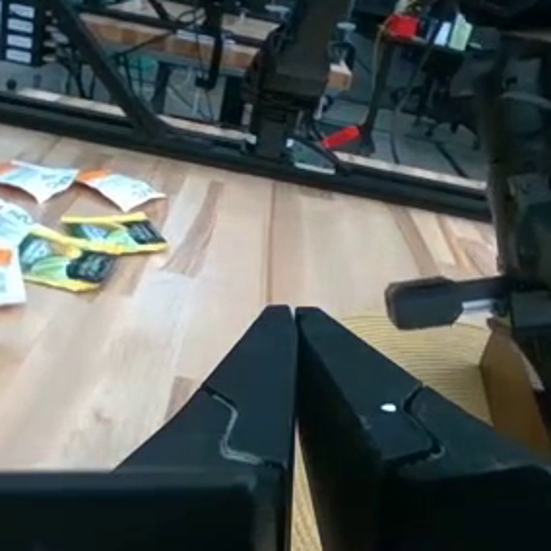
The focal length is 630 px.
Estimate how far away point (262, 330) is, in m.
0.094
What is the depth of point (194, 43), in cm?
169.9
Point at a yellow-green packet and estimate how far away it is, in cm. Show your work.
Location: (117, 235)
Opposite edges: (75, 237), (158, 232)
Size in pixels = √((158 − 75)² + (237 − 232)²) = 83 px
True size ≈ 7.3 cm
Depth = focal length × true size ÷ size in pixels = 630 × 7.3 ÷ 83 = 55.4 cm
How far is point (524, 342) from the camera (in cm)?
34.3
